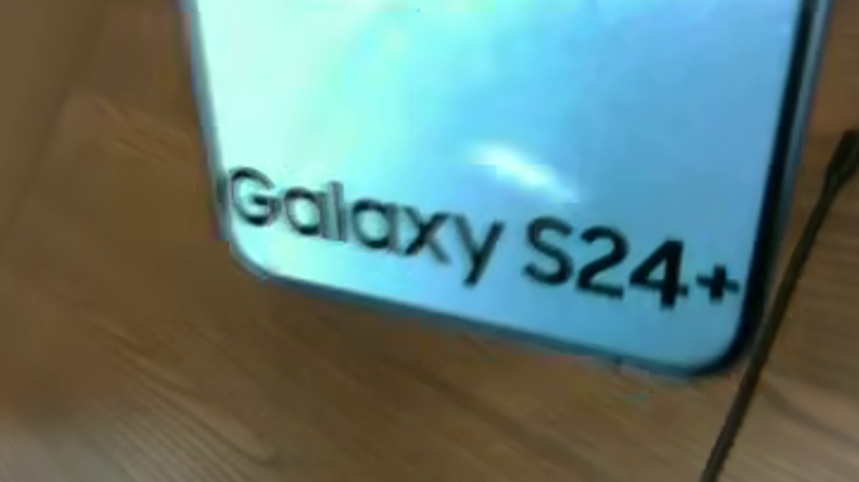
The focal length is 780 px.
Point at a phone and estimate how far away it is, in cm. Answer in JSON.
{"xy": [507, 36], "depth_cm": 8.3}
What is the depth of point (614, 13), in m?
0.08
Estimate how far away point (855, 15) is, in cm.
34.0
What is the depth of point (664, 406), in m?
0.34
